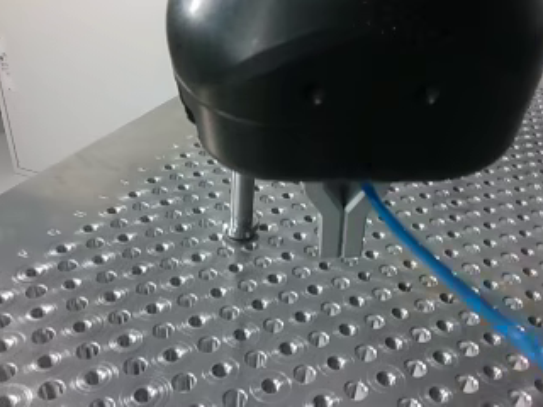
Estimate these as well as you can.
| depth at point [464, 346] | 21.6cm |
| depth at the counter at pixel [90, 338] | 20.5cm |
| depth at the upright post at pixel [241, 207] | 26.2cm |
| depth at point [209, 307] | 22.4cm |
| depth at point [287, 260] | 25.8cm |
